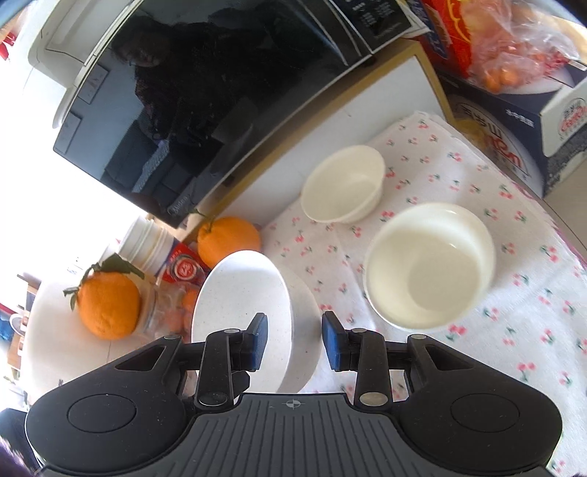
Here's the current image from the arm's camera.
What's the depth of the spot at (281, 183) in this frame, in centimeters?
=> 41.4 centimeters.
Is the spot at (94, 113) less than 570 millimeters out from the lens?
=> Yes.
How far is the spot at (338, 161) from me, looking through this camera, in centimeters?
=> 33.6 centimeters.
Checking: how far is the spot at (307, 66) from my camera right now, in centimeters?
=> 26.2 centimeters.
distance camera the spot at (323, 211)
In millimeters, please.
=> 334 millimeters.
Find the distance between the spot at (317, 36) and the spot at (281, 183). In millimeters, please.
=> 228 millimeters.
